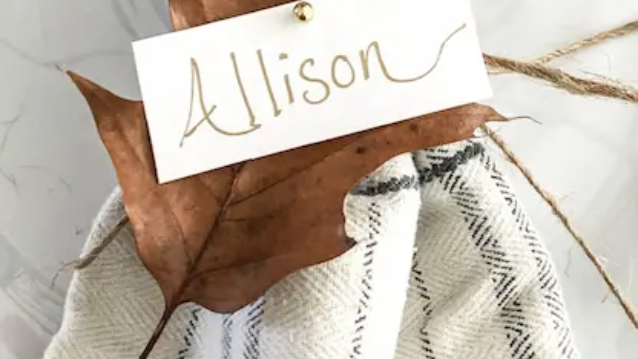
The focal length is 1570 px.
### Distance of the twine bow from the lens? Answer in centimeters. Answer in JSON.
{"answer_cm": 35.3}

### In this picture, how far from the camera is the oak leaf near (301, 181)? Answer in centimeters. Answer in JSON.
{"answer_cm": 33.2}

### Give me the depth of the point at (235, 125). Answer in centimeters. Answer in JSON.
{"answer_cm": 33.1}

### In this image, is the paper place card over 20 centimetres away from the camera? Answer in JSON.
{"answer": true}

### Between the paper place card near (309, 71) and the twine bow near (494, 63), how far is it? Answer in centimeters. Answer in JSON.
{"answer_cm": 4.5}

